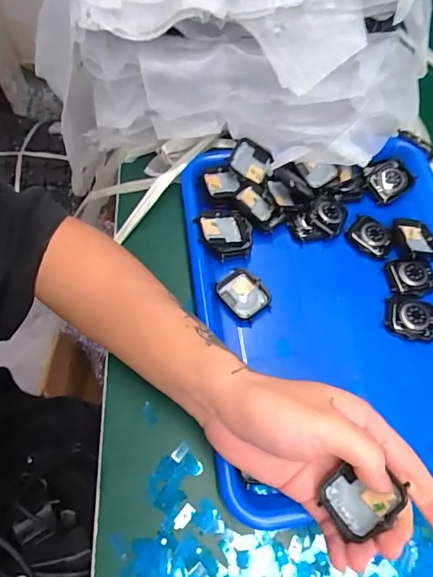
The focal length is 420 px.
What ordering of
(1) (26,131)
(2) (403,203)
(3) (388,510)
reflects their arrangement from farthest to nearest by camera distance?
1. (1) (26,131)
2. (2) (403,203)
3. (3) (388,510)

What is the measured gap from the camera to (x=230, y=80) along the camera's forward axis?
15.05 inches

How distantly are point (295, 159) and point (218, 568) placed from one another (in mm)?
345

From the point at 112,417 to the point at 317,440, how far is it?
0.178 metres

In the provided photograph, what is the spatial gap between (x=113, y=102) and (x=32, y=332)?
0.745 meters

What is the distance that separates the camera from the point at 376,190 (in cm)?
42.6

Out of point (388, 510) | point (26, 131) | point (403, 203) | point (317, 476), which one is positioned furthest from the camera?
point (26, 131)

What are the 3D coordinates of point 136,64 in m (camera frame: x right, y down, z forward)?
(-0.068, -0.191, 0.360)

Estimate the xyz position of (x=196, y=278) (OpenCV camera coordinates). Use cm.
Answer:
(-1.8, -0.9, 38.0)

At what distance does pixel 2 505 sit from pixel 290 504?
0.813 ft

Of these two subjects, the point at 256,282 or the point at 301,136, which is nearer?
the point at 256,282

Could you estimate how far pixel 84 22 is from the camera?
1.017 feet

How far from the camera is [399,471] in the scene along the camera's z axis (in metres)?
0.247

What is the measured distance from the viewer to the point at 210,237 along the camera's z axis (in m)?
0.385

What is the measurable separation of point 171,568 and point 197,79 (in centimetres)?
38.8

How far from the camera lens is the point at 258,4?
332 millimetres

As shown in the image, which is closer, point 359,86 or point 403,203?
point 359,86

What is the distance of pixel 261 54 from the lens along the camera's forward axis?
1.193 feet

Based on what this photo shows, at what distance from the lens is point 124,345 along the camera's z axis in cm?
31.7

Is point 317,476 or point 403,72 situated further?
point 403,72

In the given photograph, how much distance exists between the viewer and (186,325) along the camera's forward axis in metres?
0.297

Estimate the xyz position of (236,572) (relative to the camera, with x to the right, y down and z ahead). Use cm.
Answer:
(1.4, 19.6, 29.1)

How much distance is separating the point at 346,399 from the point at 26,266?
0.850 feet
